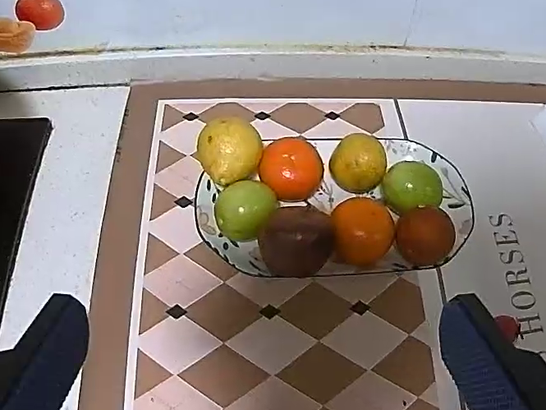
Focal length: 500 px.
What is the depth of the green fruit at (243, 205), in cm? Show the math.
True size ≈ 5.8 cm
Opposite edges: (223, 235), (261, 182)
Size in pixels = √((261 - 223)² + (235 - 182)²) = 65 px
Depth = focal length × true size / size in pixels = 500 × 5.8 / 65 = 44.6 cm
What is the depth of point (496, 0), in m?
0.543
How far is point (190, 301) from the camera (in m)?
0.439
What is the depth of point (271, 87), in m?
0.613
